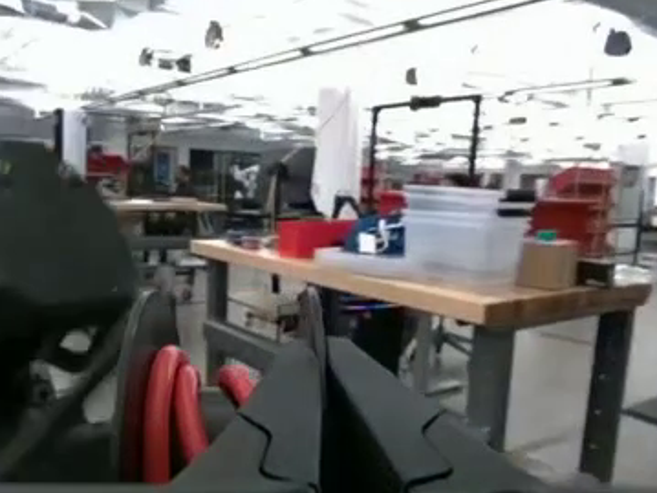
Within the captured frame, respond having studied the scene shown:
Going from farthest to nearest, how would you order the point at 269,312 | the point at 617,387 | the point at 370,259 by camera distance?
the point at 269,312 → the point at 617,387 → the point at 370,259

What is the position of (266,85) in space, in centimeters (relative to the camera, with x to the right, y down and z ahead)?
(-58.4, -147.4, 542.1)

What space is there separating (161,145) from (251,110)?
0.901 meters

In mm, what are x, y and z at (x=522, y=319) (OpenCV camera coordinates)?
(406, 156, 1302)

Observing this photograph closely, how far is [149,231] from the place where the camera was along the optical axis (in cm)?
502.2

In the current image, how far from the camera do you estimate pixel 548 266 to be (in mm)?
1426

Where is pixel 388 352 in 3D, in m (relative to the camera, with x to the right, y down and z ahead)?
(0.343, 0.625, 3.524)

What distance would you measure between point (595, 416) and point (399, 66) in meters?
4.070

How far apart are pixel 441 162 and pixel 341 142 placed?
780 mm

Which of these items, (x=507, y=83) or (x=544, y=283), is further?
(x=507, y=83)

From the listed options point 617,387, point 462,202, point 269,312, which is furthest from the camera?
point 269,312

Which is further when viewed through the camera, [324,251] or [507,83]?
[507,83]

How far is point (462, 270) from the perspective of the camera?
1.353 metres

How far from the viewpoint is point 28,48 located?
16.244ft

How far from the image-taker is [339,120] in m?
4.008

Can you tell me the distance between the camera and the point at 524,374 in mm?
3988

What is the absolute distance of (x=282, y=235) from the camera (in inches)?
71.28

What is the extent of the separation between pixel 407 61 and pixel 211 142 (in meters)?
1.917

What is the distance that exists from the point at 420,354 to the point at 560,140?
9.171 ft

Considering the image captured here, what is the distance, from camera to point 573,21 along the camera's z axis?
16.840 feet

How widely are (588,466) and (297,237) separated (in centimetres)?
104.1

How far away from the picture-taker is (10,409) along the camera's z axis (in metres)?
0.224
